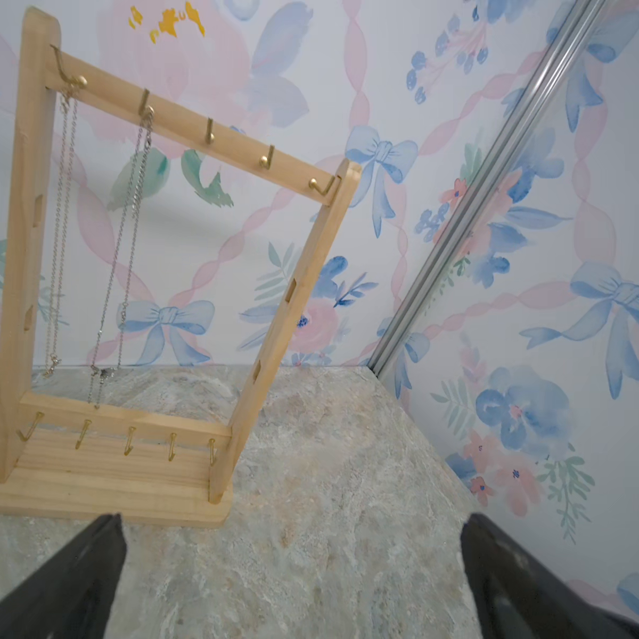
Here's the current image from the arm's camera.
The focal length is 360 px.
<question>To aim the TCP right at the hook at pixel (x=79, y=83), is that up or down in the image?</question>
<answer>Up, as the camera sees it.</answer>
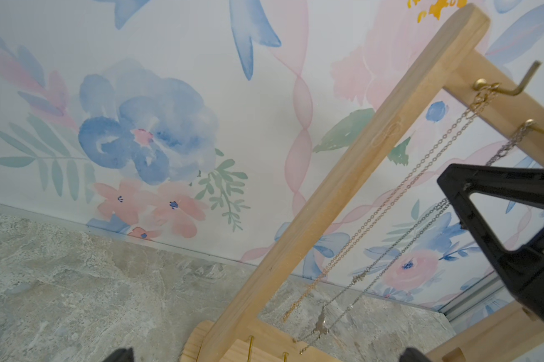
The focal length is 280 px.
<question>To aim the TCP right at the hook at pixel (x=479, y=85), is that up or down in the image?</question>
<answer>Up, as the camera sees it.</answer>
